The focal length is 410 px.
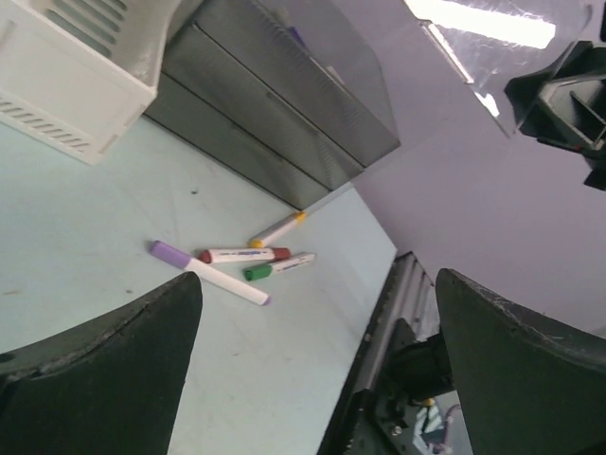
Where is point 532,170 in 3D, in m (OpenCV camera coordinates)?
(0.382, -0.095, 0.656)

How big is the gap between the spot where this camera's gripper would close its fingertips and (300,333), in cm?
28.1

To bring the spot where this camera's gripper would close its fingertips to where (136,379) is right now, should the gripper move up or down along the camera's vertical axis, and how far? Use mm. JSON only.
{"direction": "down", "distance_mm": 18}

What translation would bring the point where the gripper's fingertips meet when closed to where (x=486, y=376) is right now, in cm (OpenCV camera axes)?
(4.1, 2.0, -4.8)

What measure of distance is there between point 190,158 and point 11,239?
0.635ft

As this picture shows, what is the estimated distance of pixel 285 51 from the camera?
353 millimetres

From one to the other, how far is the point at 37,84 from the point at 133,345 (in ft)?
0.801

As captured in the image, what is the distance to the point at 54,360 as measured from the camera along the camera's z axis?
0.239ft

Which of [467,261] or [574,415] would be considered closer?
[574,415]

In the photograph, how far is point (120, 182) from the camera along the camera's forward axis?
33.8cm

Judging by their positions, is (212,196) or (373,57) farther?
(373,57)

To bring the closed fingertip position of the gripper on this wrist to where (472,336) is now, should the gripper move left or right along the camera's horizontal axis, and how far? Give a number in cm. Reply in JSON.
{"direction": "right", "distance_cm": 4.2}

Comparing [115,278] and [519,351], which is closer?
[519,351]

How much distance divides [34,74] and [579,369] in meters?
0.314

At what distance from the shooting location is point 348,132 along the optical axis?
16.96 inches

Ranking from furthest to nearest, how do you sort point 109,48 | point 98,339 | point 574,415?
point 109,48
point 98,339
point 574,415

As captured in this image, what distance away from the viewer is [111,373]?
0.088 meters

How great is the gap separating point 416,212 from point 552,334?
689 millimetres

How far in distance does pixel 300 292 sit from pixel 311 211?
0.120 metres

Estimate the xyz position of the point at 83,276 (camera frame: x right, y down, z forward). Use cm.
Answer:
(-14.6, 3.2, 27.6)

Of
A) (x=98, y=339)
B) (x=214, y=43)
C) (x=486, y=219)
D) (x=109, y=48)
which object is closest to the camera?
(x=98, y=339)

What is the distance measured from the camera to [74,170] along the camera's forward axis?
0.310 metres

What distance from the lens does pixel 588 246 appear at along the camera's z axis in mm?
663

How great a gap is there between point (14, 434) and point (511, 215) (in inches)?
29.62

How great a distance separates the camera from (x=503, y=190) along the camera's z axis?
68.3 centimetres

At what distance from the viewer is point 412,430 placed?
0.457 meters

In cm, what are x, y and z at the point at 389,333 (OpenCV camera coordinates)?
(11.8, 14.3, 54.7)
